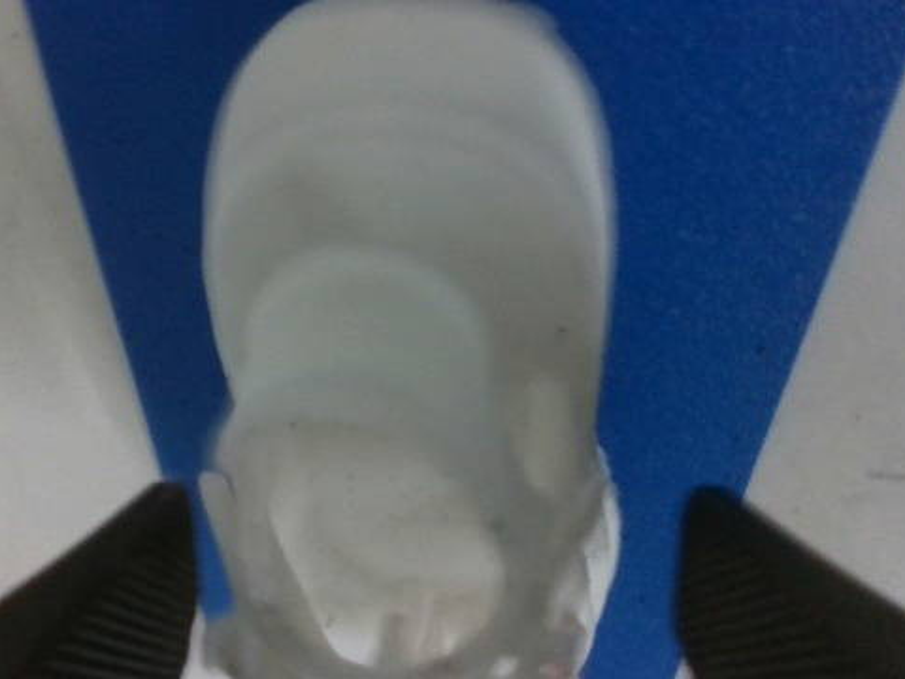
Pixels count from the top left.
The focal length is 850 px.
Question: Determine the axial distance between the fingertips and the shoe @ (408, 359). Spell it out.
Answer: Two centimetres

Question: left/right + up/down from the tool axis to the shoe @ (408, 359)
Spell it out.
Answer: Zero centimetres left / two centimetres up

